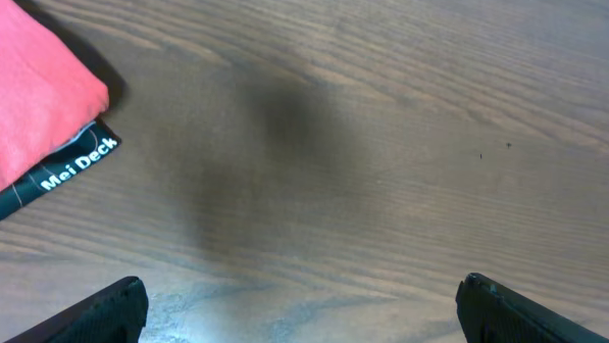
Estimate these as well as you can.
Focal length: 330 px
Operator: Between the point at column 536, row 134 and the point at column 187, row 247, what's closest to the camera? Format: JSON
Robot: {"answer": "point at column 187, row 247"}
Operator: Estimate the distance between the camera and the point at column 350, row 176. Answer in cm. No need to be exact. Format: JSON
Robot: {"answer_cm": 29}
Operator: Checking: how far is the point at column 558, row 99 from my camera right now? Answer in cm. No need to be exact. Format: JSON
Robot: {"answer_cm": 37}
